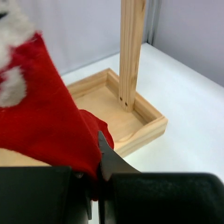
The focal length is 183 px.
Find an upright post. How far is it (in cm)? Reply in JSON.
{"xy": [131, 51], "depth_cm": 34.8}
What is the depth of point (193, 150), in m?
0.391
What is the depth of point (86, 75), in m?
0.608
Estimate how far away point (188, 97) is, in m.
0.498
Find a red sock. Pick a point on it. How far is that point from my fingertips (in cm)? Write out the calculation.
Where the fingertips would meet: at (94, 135), depth ≈ 14.9 cm
Red sock: at (44, 125), depth ≈ 7.1 cm
Forward = object depth - fingertip depth = 7.1 - 14.9 = -7.8 cm
Right of the fingertips ≈ -2.0 cm
Down from the fingertips ≈ -1.4 cm
Total distance = sqrt(forward^2 + right^2 + down^2) = sqrt((-7.8)^2 + (-2.0)^2 + (-1.4)^2) = 8.2 cm
